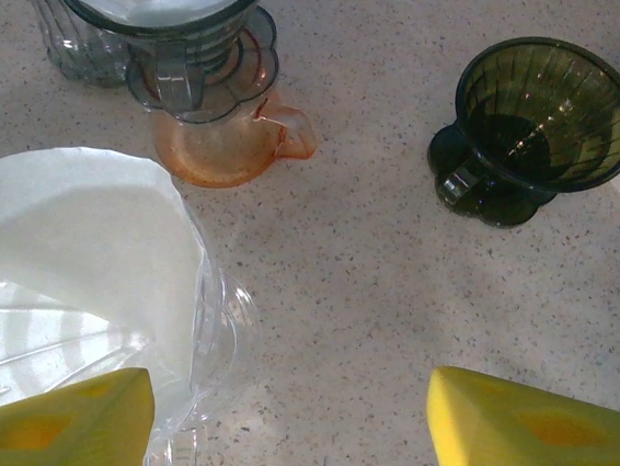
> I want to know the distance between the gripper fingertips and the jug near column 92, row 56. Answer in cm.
32.0
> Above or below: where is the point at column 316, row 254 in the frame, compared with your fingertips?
above
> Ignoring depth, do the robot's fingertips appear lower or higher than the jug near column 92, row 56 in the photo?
lower
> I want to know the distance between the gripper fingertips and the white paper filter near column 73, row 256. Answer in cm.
7.1
